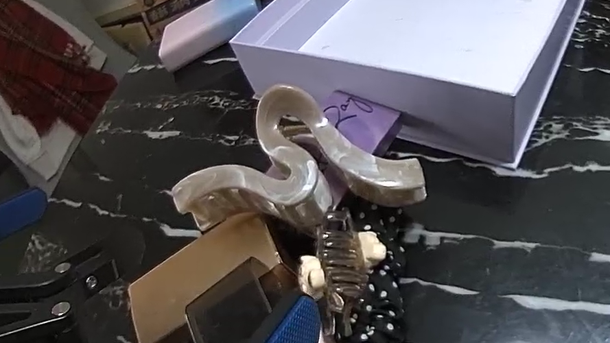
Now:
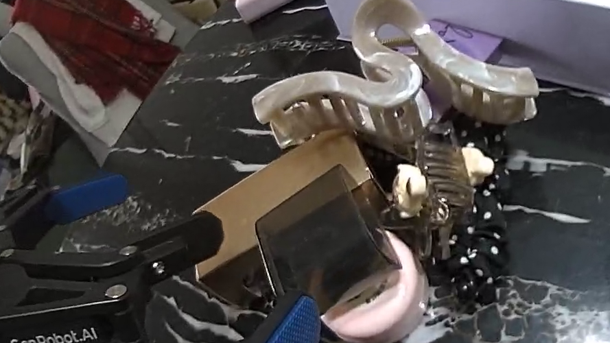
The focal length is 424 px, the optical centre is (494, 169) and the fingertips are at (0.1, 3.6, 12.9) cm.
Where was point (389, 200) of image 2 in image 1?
[298, 278]
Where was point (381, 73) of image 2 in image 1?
[281, 168]
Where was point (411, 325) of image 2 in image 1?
out of view
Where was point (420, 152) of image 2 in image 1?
[320, 241]
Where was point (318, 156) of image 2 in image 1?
[235, 235]
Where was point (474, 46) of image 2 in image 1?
[372, 122]
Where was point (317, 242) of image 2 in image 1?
[239, 318]
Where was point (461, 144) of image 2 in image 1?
[358, 228]
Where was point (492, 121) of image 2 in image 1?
[386, 205]
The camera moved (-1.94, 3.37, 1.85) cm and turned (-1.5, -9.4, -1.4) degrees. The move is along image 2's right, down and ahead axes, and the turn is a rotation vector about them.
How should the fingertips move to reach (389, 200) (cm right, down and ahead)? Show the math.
In image 1: (298, 278)
Lens distortion: too large to triangulate
Depth by eye ~ 18.9 cm
Right of the camera = (x - centre x) * depth / focal length = (389 - 494) * 18.9 / 424 = -4.7 cm
Down from the camera = (y - centre y) * depth / focal length = (200 - 169) * 18.9 / 424 = 1.4 cm
From the fingertips = (right, down, depth) - fingertips = (-4.7, 1.4, 18.9) - (0.1, 3.6, 12.9) = (-4.8, -2.2, 6.0) cm
Between the fingers? no
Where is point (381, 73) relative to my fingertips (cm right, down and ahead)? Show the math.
In image 1: (281, 168)
Lens distortion: large, but it has little effect on this depth
Corrected for the turn = (281, 168) rotated by (1.5, 9.4, 1.4) degrees = (362, 153)
Disparity in y = 153 - 73 = 80 px
Pixels from centre = 153 - 169 = -16 px
Depth = (focal length * move down - pixels from centre * move ahead) / disparity = (424 * 3.37 - (-16) * 1.85) / 80 = (1428.88 - (-29.6)) / 80 = 1458.48 / 80 = 18.2 cm
Right of the camera ~ -5.1 cm
Down from the camera ~ -4.3 cm
From the fingertips = (right, down, depth) - fingertips = (-5.1, -4.3, 18.2) - (0.1, 3.6, 12.9) = (-5.2, -7.9, 5.3) cm
Between the fingers? no
